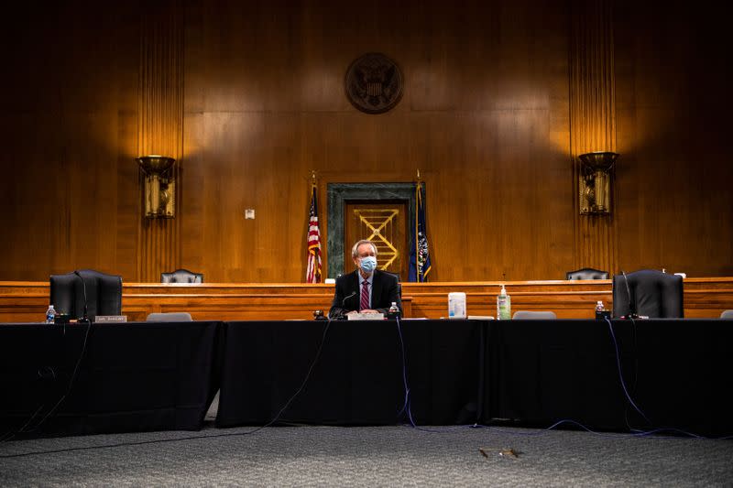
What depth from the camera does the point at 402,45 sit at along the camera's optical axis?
1004 centimetres

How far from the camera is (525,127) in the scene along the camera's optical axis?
32.9ft

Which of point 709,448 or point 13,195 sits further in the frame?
point 13,195

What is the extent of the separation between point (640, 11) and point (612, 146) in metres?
2.11

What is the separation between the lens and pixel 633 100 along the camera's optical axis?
9.95 metres

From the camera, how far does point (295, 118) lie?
1004cm

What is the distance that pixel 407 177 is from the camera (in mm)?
9938

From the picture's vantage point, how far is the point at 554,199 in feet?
32.4

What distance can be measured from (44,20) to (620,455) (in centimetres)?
998

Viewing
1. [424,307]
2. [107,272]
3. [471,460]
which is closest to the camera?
[471,460]

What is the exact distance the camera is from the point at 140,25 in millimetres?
10008

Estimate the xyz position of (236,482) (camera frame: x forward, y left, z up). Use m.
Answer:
(2.87, 0.56, -1.02)

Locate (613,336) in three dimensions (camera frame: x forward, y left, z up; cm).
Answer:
(399, -147, -55)

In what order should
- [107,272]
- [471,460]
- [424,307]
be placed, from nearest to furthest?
[471,460] < [424,307] < [107,272]

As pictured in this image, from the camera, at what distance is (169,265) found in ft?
32.0

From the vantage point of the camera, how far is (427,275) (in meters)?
9.61

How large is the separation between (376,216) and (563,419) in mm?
6205

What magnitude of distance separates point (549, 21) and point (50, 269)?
26.9 ft

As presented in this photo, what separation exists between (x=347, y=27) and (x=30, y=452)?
802cm

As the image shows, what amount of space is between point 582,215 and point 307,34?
489cm

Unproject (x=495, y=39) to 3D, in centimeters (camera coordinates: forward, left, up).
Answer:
(1004, -193, 306)

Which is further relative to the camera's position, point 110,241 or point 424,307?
point 110,241
